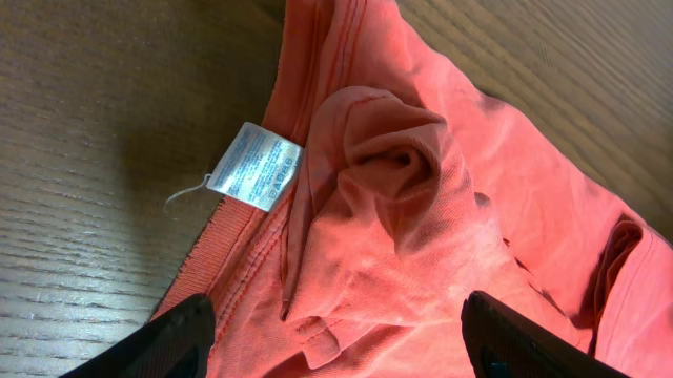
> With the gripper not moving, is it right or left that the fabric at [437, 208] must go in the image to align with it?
left
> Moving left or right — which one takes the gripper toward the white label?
left
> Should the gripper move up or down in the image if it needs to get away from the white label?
down
